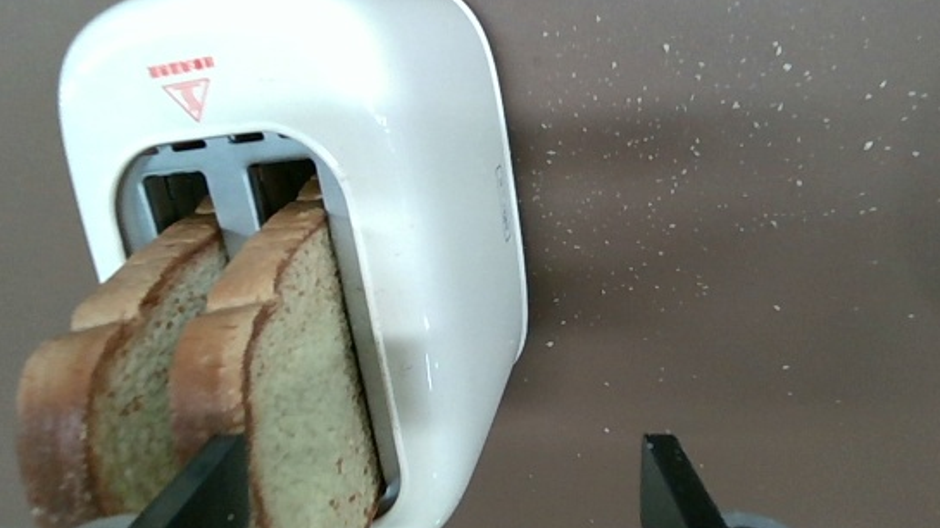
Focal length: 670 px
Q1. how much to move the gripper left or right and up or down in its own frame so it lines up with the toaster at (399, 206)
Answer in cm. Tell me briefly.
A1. You'd move 1.9 cm to the left and 5.4 cm up.

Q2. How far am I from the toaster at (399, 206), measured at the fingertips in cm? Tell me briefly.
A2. Something like 8.1 cm.

